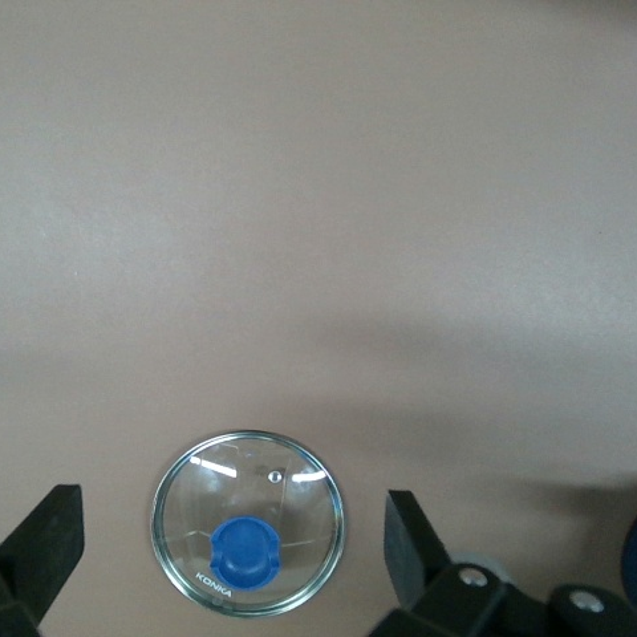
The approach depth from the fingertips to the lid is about 23.6 centimeters.
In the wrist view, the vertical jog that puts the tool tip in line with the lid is 11.7 centimeters down.
